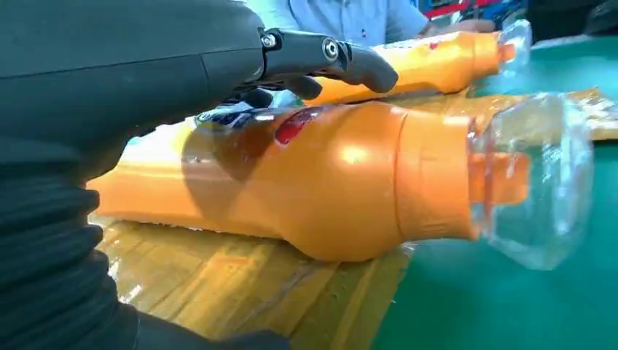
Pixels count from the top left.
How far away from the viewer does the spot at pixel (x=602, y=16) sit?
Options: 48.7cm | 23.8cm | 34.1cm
48.7cm
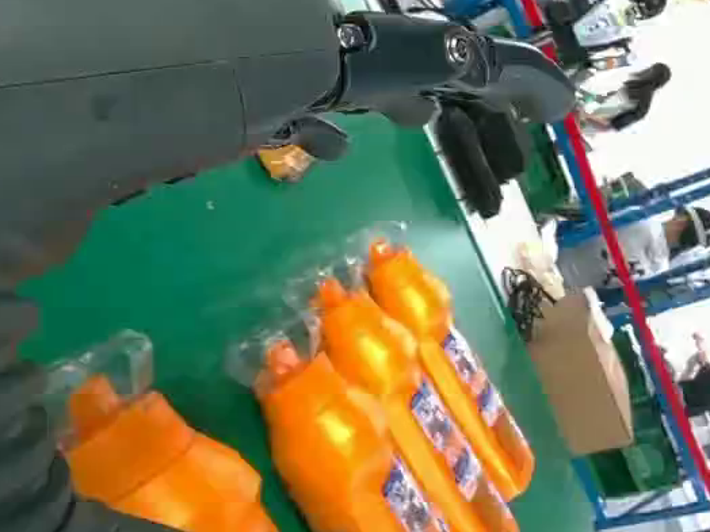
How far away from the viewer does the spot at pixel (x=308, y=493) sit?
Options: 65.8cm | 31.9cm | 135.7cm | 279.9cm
31.9cm
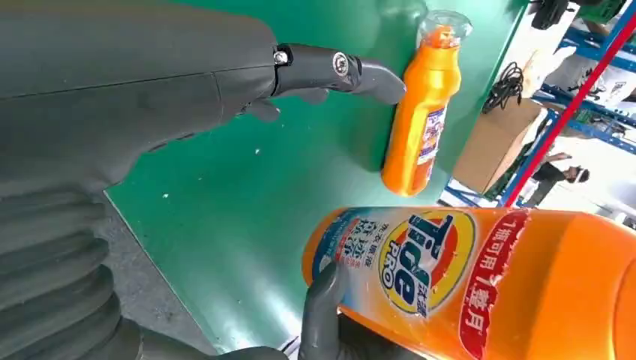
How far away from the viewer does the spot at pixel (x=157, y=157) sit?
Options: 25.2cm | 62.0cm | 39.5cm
25.2cm
